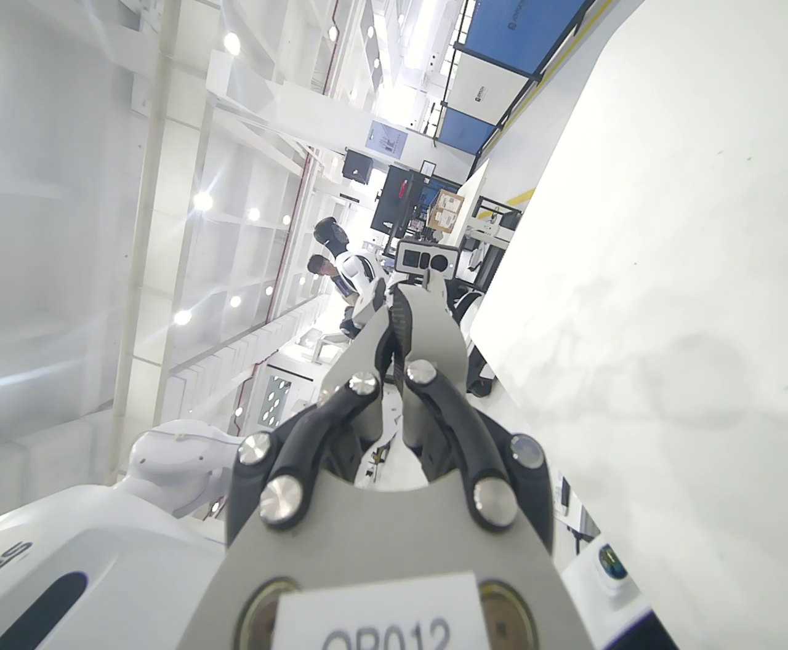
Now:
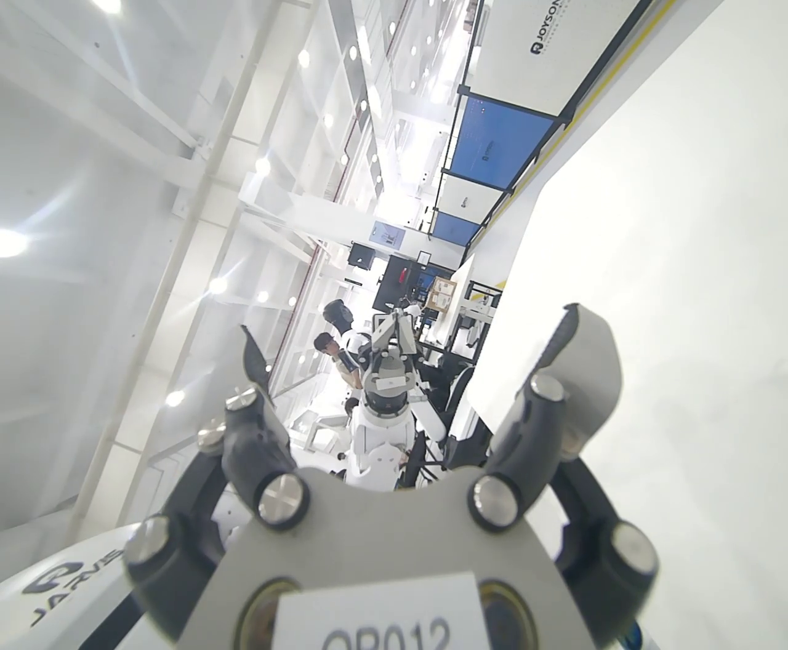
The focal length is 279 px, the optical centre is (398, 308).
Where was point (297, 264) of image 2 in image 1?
[287, 176]
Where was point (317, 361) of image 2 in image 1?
[318, 283]
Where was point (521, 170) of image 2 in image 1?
[555, 45]
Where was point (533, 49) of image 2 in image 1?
out of view
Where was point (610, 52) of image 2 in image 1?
out of view
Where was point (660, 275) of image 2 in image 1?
out of view
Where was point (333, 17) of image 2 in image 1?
out of view
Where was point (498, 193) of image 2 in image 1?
[523, 81]
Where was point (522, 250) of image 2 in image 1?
[560, 145]
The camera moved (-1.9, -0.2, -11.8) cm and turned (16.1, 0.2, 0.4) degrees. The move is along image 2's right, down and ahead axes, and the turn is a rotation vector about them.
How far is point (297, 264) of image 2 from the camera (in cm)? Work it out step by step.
Same point in image 1: (287, 176)
Lens distortion: small
Corrected for the turn = (287, 176) rotated by (-16.1, -0.2, -0.4) degrees = (295, 263)
Shift in x = 295 - 297 = -2 px, too small to triangulate
Depth ≈ 728.0 cm
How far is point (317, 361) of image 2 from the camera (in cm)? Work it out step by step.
Same point in image 1: (318, 283)
Lens distortion: small
Corrected for the turn = (318, 283) rotated by (-16.1, -0.2, -0.4) degrees = (316, 363)
Shift in y = 363 - 361 = 2 px, too small to triangulate
Depth ≈ 762.9 cm
